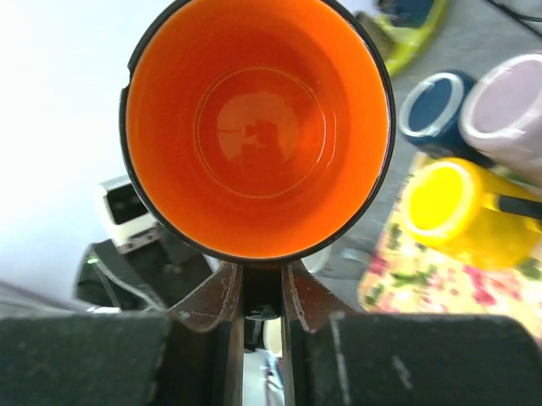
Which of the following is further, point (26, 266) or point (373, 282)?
point (26, 266)

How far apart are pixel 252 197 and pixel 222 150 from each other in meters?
0.03

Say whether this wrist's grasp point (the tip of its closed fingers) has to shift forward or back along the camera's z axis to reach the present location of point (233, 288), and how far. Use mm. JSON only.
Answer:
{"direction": "back", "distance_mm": 57}

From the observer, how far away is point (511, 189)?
0.27m

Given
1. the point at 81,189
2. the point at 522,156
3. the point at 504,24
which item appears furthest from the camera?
the point at 81,189

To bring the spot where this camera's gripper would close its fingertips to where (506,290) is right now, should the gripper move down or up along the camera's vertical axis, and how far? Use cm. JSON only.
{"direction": "down", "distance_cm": 5.8}

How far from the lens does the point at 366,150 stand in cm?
12.1

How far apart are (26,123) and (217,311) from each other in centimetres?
78.3

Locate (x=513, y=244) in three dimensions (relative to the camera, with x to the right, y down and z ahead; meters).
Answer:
(0.198, 0.033, 0.265)

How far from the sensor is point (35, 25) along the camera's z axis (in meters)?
0.62

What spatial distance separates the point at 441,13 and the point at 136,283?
0.58 metres

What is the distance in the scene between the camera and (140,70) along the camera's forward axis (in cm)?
10.1

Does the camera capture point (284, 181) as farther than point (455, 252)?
No

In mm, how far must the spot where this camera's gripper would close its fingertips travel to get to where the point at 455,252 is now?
211

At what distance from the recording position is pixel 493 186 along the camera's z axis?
26.2 cm

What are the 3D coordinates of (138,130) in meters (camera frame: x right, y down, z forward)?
(-0.044, -0.024, 0.110)

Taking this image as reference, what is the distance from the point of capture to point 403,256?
0.42 m

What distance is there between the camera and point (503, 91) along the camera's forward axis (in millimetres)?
265

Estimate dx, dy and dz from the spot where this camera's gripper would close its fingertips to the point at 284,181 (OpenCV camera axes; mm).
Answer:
(9, -31, 7)

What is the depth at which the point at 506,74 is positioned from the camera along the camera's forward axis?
0.880ft

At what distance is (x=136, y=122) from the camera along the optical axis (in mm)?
108

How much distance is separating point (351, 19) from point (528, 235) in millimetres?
260

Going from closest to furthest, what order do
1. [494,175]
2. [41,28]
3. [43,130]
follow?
[494,175] → [41,28] → [43,130]

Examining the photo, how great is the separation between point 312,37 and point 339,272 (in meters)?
0.37

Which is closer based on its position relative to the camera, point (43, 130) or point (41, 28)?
point (41, 28)

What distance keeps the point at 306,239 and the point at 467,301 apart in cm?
28.3

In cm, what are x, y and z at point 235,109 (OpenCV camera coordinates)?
(-1.5, -4.2, 14.9)
